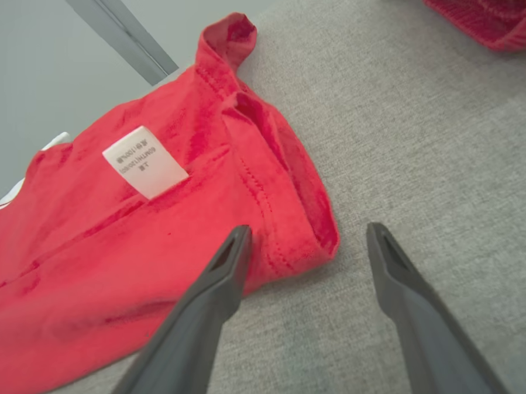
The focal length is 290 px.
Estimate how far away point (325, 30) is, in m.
0.202
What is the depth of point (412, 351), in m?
0.067
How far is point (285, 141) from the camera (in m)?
0.136
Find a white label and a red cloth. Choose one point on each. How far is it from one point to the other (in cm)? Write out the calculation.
White label: pixel (138, 156), depth ≈ 14.2 cm
Red cloth: pixel (83, 261), depth ≈ 16.9 cm
Gap in the image plane ≈ 7.5 cm
Depth gap = 16.9 − 14.2 = 2.7 cm
Total distance = √(gap in the image plane² + depth gap²) = √(7.5² + 2.7²) = 8.0 cm
